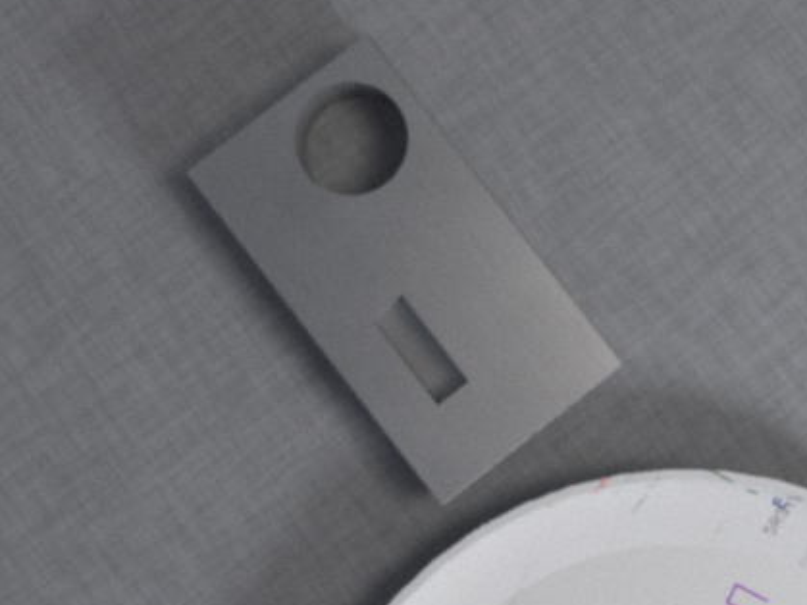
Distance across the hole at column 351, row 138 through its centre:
0.04 m
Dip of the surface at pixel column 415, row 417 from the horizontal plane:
0 deg
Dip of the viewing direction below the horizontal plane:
87 deg
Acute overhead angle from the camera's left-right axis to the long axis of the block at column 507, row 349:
52 deg
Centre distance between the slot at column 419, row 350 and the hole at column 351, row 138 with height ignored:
0.07 m
